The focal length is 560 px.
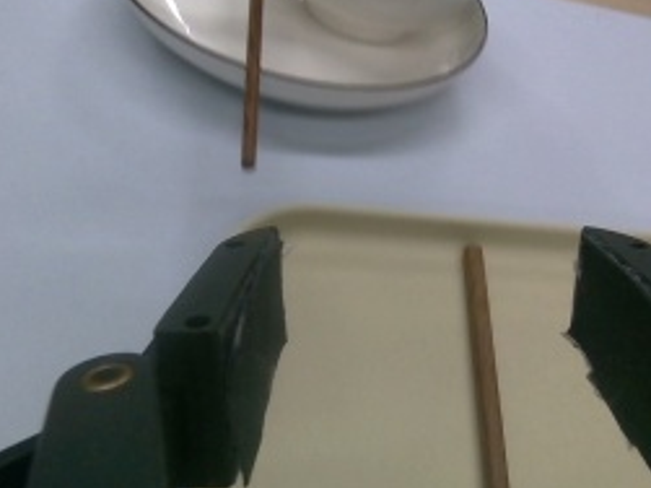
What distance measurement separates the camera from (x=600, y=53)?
0.347 m

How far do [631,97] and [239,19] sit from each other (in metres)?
0.231

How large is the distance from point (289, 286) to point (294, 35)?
145 mm

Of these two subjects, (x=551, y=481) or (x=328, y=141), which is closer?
(x=551, y=481)

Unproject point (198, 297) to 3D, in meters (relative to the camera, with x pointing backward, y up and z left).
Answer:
(-0.084, -0.008, 0.018)

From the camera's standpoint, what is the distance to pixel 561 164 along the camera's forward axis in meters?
0.269

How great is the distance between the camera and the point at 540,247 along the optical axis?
222mm

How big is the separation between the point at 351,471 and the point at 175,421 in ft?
0.312

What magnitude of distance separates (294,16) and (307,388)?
0.637 ft

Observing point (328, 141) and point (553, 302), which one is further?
point (328, 141)

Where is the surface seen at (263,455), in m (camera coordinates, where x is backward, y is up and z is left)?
(-0.156, -0.057, 0.017)

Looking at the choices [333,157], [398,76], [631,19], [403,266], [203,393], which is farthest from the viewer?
[631,19]

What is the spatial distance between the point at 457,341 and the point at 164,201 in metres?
0.115

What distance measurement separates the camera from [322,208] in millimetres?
200

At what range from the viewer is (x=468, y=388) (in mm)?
180

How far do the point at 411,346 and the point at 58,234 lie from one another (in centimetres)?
12.1

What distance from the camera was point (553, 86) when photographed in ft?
1.015

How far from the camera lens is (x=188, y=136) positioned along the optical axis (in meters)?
0.230

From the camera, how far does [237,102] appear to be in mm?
248

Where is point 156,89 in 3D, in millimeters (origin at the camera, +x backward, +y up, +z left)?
(-243, 65, 71)

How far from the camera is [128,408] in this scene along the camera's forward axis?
69 millimetres

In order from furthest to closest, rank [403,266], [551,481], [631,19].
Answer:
[631,19]
[403,266]
[551,481]

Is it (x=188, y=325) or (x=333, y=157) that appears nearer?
(x=188, y=325)
